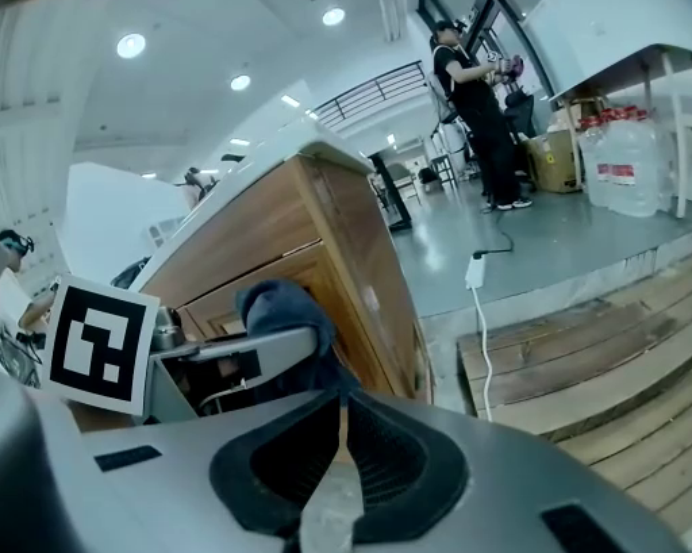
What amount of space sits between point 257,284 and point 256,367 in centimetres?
8.0

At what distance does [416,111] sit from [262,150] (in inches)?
240.92

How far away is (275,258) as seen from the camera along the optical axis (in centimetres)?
19.7

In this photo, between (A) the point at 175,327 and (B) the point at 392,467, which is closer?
(B) the point at 392,467

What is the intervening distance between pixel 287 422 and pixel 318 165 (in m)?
0.200

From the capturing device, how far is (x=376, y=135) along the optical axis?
4816mm

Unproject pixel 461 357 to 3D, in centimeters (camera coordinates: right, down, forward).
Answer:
(33.9, 23.3, 52.5)

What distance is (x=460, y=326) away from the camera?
0.592 metres

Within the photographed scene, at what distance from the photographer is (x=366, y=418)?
0.263 feet

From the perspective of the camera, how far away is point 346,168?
0.923 feet

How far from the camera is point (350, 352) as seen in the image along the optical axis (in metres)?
0.221

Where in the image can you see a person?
(471,81)

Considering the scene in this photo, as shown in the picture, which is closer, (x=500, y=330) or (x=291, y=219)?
(x=291, y=219)

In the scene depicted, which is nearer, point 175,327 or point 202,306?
point 175,327

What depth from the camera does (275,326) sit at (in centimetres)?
16.2

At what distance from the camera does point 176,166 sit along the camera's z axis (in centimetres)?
396.3

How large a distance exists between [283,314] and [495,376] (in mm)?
543

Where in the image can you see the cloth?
(281, 311)

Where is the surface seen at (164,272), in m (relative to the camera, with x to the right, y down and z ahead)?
(-0.291, -0.011, 0.264)
